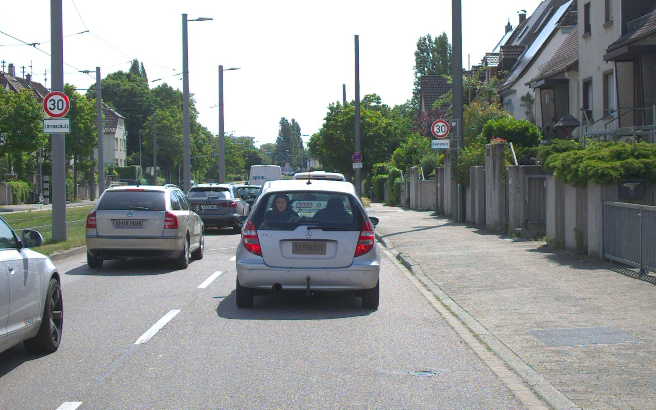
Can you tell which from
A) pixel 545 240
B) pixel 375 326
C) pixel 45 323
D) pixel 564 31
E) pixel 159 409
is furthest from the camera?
pixel 564 31

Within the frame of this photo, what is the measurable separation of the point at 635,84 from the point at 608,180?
15.2 meters

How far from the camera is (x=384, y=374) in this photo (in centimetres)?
955

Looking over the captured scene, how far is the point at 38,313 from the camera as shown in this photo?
381 inches

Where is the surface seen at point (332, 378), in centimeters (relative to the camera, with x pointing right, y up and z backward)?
(6, -139, -924)

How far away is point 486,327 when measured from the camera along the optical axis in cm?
1251

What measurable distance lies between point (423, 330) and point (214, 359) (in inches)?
121

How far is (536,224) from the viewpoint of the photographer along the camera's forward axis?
27.8 meters

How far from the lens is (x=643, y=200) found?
65.2 feet

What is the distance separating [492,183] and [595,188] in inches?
574

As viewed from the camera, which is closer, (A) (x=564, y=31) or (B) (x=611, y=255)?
(B) (x=611, y=255)

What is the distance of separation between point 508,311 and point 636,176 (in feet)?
22.0

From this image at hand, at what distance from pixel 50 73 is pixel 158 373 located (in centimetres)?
1791

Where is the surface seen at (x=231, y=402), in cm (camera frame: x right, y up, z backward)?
(-66, -141, -824)

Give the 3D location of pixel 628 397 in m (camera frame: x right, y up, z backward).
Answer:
(2.17, -1.40, -8.39)

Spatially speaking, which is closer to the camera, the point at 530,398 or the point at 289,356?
the point at 530,398

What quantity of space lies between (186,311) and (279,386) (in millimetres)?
5073

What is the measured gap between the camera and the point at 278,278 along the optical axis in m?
13.4

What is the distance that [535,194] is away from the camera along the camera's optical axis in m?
27.8

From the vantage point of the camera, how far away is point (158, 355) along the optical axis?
10.4 metres

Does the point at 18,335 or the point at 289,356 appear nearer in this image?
the point at 18,335

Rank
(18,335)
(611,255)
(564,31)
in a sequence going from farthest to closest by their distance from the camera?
(564,31), (611,255), (18,335)

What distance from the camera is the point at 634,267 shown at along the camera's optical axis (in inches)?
738
